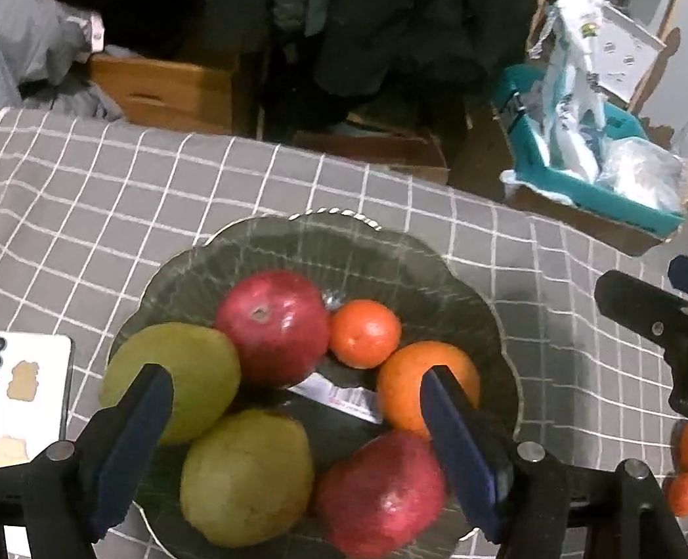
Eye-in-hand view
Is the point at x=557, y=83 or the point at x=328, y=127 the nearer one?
the point at x=557, y=83
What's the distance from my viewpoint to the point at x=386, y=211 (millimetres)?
327 mm
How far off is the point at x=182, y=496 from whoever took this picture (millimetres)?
171 mm
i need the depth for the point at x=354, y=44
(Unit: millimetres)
438 mm
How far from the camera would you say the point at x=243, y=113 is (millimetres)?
751 mm
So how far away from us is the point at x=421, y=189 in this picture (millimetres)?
347 mm
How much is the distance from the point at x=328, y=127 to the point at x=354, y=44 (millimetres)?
346 mm
